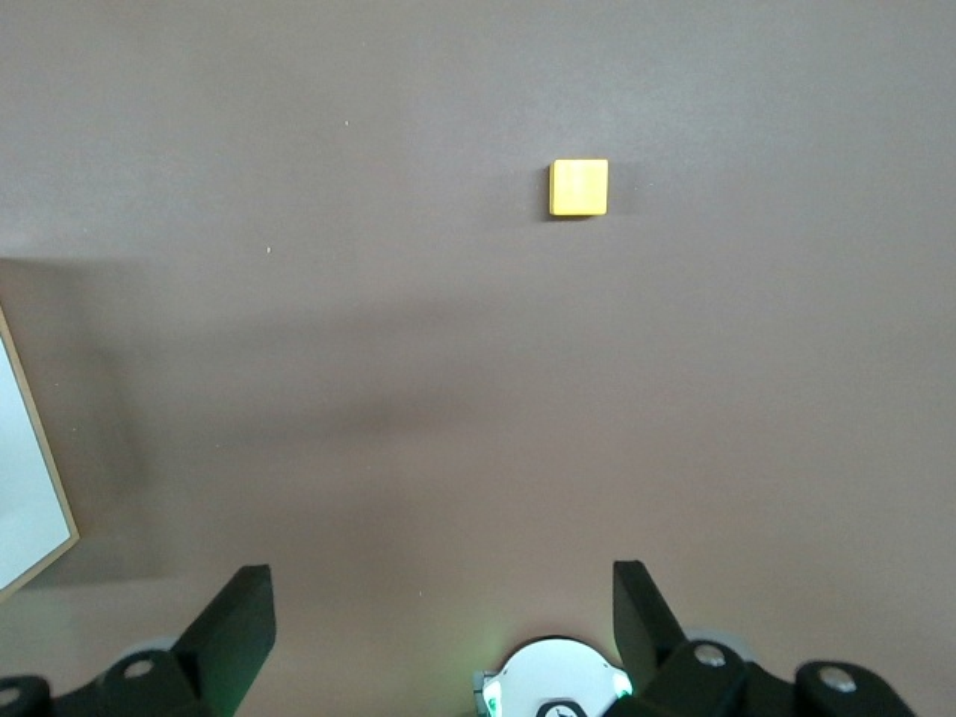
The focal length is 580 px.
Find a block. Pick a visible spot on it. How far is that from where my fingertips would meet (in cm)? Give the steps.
Where the fingertips would meet: at (443, 571), depth ≈ 16.4 cm
Block: at (578, 179), depth ≈ 54.1 cm
Ahead = object depth − fingertip depth = 54.1 − 16.4 = 37.7 cm
Right of the fingertips ≈ 10.2 cm
Down from the fingertips ≈ -22.9 cm
Straight-line distance = √(ahead² + right² + down²) = √(37.7² + 10.2² + (-22.9)²) = 45.3 cm
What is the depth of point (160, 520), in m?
0.696
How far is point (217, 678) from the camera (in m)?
0.119
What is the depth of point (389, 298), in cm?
61.3
